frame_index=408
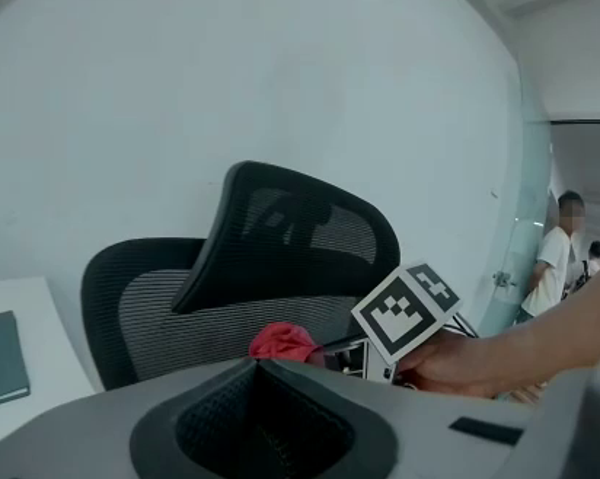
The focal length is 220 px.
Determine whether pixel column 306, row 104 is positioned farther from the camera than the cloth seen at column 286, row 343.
Yes.
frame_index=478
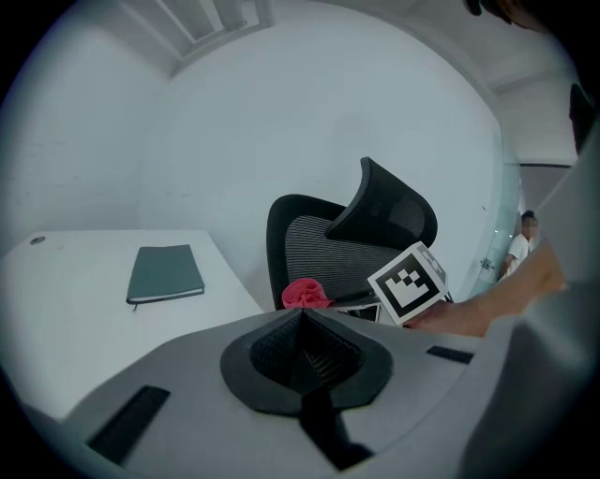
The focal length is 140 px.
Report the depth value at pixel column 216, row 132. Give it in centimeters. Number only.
49
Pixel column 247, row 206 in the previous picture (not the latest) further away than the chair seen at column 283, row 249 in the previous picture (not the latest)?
No.
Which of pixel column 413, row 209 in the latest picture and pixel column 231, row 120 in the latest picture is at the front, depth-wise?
pixel column 413, row 209 in the latest picture
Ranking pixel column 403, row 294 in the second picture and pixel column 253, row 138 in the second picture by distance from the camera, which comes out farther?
pixel column 253, row 138 in the second picture
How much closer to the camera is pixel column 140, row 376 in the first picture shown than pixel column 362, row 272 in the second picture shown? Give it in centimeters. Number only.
14
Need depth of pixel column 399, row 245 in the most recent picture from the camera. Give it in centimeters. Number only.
35
